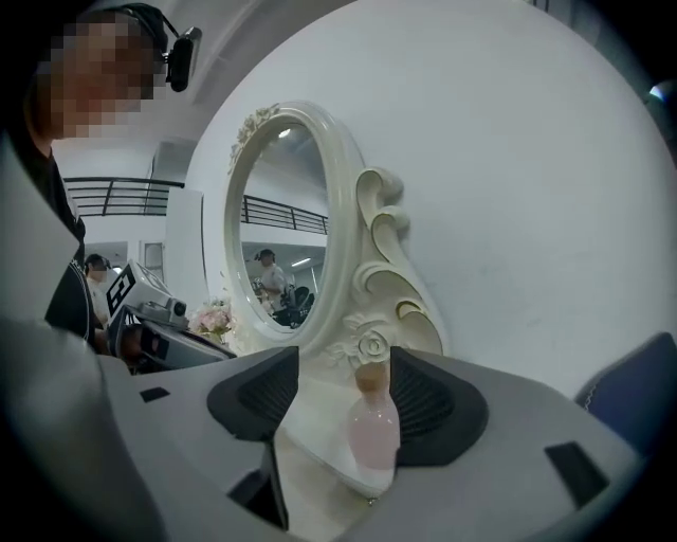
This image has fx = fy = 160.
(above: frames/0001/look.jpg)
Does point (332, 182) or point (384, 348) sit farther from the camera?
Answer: Point (332, 182).
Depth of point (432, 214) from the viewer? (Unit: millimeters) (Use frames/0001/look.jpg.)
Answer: 183 mm.
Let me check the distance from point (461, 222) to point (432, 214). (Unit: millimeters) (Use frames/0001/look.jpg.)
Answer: 38 mm.
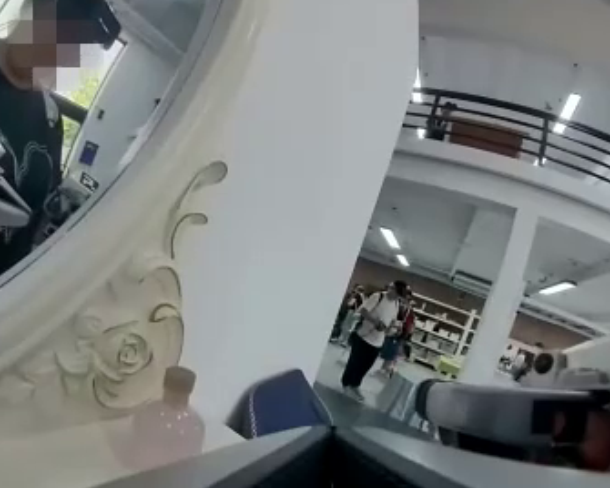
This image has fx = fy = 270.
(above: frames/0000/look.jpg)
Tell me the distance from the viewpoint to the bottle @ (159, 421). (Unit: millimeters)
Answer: 220 mm.
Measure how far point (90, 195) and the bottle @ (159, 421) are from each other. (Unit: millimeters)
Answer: 226 mm.
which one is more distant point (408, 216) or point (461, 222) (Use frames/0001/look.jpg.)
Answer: Point (408, 216).
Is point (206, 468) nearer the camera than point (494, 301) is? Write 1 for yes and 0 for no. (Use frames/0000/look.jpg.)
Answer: 1
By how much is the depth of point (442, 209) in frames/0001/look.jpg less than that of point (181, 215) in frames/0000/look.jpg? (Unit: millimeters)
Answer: 114 mm.
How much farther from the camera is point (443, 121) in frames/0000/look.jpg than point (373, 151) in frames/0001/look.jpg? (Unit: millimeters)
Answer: 2792 mm.
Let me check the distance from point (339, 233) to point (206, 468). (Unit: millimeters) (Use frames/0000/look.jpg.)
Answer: 738 mm.
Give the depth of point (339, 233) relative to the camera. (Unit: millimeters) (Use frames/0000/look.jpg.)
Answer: 783 mm.
